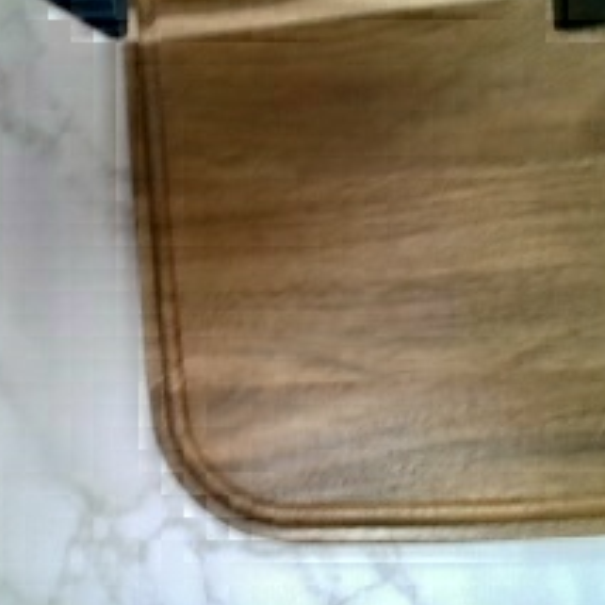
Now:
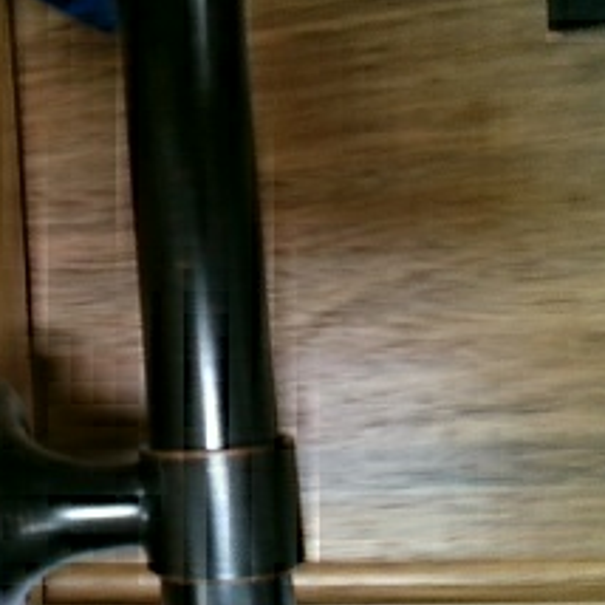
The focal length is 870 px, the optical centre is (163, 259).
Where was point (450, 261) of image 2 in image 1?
[589, 324]
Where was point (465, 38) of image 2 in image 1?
[589, 196]
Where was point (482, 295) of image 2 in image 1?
out of view
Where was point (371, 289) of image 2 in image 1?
[544, 341]
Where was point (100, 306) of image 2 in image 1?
[379, 353]
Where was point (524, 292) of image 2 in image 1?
out of view
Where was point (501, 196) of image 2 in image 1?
out of view
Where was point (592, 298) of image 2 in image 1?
out of view
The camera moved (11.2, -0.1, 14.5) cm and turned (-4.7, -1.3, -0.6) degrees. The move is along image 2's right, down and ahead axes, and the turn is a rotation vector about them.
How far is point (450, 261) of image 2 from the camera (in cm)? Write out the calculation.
In image 1: (589, 324)
Lens distortion: small
With the camera's turn undone = (589, 324) rotated by (4.7, 1.3, 0.6) degrees = (612, 257)
Parallax in x = 612 − 450 = 162 px
Pixels from centre = 612 − 163 = 449 px
Depth = (focal length × move right − pixels from centre × move ahead) ÷ parallax = (870 × 11.2 − 449 × 14.5) ÷ 162 = (9744 − 6510.5) ÷ 162 = 3233.5 ÷ 162 = 20.0 cm
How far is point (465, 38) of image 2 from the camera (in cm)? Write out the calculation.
In image 1: (589, 196)
Lens distortion: small
With the camera's turn undone = (589, 196) rotated by (4.7, 1.3, 0.6) degrees = (619, 127)
Parallax in x = 619 − 465 = 154 px
Pixels from centre = 619 − 163 = 456 px
Depth = (focal length × move right − pixels from centre × move ahead) ÷ parallax = (870 × 11.2 − 456 × 14.5) ÷ 154 = (9744 − 6612) ÷ 154 = 3132 ÷ 154 = 20.3 cm
